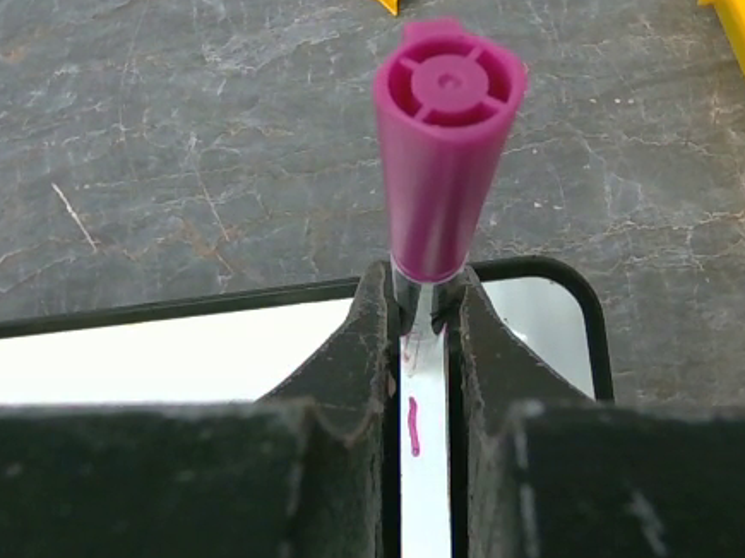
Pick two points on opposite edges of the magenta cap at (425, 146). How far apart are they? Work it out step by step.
Physical size ≈ 1.2 cm
Opposite edges: (377, 129), (493, 170)
Size in pixels = √((493 - 377)² + (170 - 129)²) = 123 px
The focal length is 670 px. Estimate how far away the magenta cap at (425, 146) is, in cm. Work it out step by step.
Distance from the camera = focal length · physical size / size in pixels = 670 · 1.2 / 123 = 6.5 cm
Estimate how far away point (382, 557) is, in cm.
8.7
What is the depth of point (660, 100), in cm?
37.4
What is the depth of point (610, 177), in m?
0.361
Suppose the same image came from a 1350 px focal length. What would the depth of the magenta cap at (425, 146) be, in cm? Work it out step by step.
Distance from the camera = focal length · physical size / size in pixels = 1350 · 1.2 / 123 = 13.2 cm
